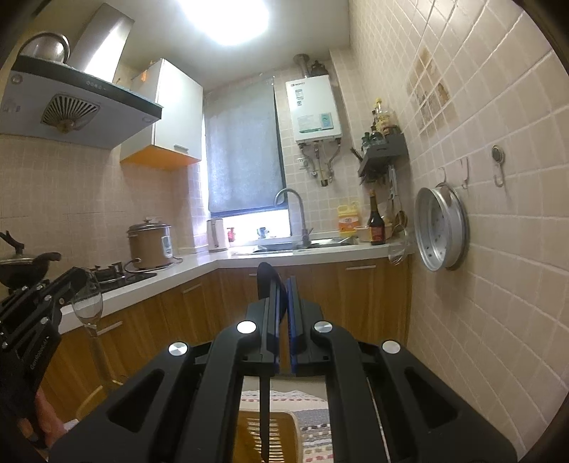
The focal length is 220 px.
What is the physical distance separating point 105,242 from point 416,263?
5.474 feet

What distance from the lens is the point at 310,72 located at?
1433 millimetres

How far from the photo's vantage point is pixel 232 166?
1.72 m

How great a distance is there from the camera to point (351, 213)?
1.46 meters

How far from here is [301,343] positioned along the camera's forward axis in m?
0.07

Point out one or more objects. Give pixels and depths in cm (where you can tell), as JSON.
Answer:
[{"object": "hanging steamer tray", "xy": [440, 228], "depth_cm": 59.2}, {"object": "glass", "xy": [89, 305]}, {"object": "yellow slatted basket", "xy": [273, 437]}, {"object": "black spoon", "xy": [265, 399]}]

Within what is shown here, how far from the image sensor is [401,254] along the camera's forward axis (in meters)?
0.87

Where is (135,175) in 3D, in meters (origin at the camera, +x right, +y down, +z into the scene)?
(-1.025, -0.392, 1.231)

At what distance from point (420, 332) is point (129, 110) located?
1664 mm

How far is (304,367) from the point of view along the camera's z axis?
0.218ft

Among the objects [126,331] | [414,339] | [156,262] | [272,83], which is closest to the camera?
[126,331]

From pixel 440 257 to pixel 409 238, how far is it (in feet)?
0.89

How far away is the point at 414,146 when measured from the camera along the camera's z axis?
706mm

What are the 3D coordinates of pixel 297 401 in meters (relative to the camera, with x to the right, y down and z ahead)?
(0.021, 0.263, 0.266)

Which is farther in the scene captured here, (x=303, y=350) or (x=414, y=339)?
(x=414, y=339)

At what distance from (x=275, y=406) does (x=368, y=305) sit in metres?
0.87

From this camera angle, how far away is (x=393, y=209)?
0.93 metres

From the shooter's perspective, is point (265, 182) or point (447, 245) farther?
point (265, 182)
